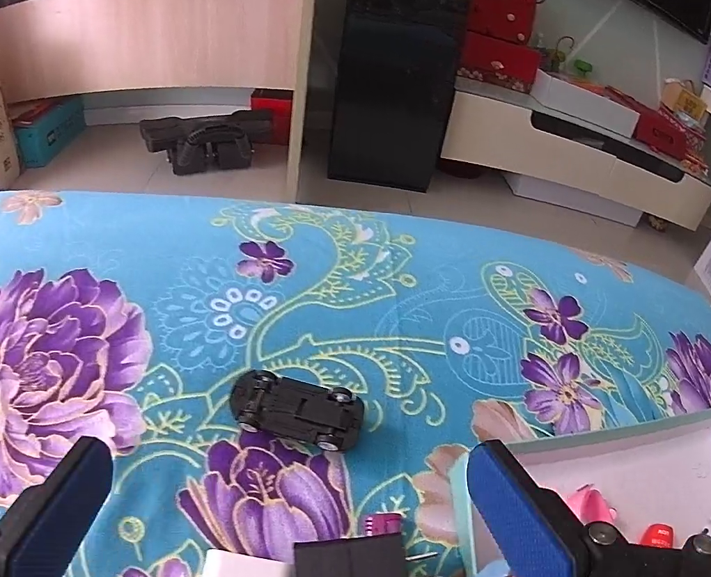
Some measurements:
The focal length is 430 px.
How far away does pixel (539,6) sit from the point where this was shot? 47.3 in
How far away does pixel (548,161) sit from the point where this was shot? 50.2 in
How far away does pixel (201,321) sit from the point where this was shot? 10.7 in
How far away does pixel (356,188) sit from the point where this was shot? 49.9 in
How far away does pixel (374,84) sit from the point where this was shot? 42.8 in
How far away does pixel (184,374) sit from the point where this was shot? 9.5 in
